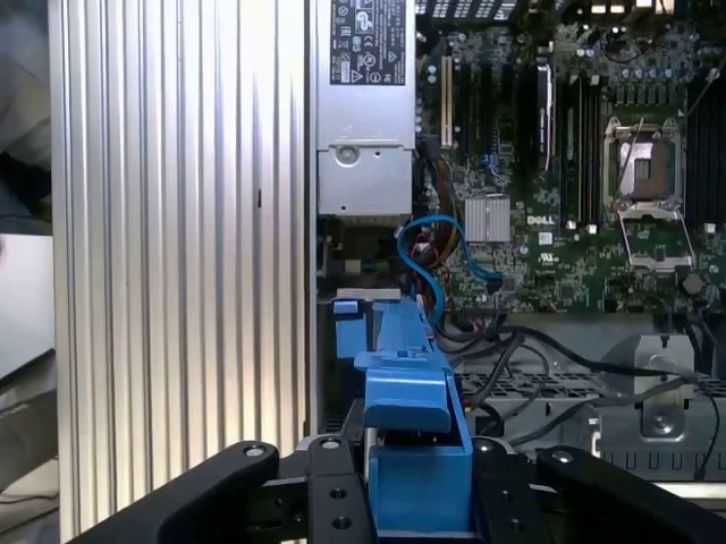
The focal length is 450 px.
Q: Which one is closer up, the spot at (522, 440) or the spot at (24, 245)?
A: The spot at (522, 440).
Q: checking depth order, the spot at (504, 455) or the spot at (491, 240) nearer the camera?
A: The spot at (504, 455).
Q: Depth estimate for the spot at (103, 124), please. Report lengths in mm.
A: 467 millimetres.
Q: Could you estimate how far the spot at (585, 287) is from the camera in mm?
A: 450 millimetres.
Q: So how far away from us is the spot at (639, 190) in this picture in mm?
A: 443 millimetres.
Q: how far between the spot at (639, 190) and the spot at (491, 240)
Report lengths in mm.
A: 157 millimetres.
